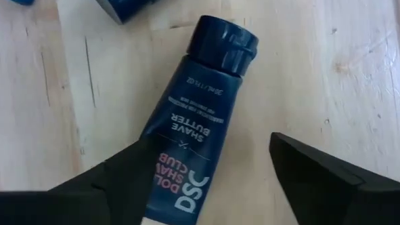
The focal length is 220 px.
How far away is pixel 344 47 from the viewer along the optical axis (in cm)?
11.4

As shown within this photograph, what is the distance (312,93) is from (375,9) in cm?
5.5

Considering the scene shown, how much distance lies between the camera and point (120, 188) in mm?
65

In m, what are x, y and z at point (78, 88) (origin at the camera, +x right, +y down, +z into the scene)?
(-0.061, -0.012, 0.109)

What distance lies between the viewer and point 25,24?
106 millimetres

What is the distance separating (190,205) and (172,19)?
0.287 feet

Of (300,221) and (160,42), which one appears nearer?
(300,221)

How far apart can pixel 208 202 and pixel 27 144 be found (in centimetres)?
9.6

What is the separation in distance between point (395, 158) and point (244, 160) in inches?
3.21

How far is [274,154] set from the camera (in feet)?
0.34

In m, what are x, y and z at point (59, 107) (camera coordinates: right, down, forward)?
(-0.070, -0.002, 0.109)

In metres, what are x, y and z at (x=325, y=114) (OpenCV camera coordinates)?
(0.065, 0.001, 0.116)

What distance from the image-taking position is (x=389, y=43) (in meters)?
0.12

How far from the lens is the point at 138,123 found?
4.37 inches

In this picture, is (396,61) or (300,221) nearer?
(300,221)

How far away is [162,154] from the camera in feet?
0.30

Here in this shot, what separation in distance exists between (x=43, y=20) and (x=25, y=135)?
0.06 meters

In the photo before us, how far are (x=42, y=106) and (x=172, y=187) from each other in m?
0.08

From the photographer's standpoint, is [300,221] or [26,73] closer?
[300,221]

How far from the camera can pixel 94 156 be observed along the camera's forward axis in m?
0.11

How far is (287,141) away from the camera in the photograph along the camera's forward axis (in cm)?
9.4
